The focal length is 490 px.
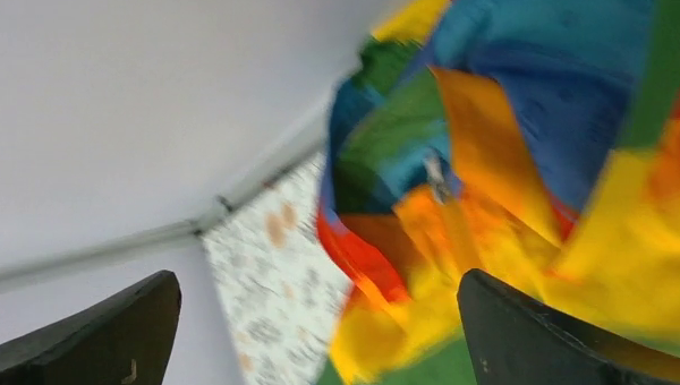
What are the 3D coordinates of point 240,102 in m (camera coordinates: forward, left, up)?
(0.335, 0.068, 0.061)

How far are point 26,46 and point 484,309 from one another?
0.20 meters

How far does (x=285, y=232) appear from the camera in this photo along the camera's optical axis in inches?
19.38

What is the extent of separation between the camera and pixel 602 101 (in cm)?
17.9

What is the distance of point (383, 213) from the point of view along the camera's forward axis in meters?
0.30

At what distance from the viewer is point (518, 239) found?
21.7cm

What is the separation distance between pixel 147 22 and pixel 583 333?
0.20 meters

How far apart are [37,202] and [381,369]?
1.034 feet

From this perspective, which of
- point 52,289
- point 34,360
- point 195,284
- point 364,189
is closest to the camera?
point 34,360

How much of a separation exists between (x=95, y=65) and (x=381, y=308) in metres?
0.21

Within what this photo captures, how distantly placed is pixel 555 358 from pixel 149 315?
9.3 centimetres

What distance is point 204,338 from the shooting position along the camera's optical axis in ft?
2.49

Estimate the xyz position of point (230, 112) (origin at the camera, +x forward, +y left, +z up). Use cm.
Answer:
(34.8, 7.8, 5.6)

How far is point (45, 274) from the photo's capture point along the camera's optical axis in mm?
669

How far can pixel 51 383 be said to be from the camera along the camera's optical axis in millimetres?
76

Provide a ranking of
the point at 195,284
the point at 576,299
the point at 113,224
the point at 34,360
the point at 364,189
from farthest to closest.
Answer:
the point at 195,284 > the point at 113,224 > the point at 364,189 > the point at 576,299 > the point at 34,360

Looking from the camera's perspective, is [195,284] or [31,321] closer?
[31,321]

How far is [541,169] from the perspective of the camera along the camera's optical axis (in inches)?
7.42

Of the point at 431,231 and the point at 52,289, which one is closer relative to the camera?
the point at 431,231

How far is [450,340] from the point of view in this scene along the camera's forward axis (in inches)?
10.25

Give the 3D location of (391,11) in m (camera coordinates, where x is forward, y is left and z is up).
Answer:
(0.279, -0.028, 0.100)

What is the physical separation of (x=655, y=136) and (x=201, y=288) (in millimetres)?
720

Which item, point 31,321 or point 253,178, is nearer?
point 253,178
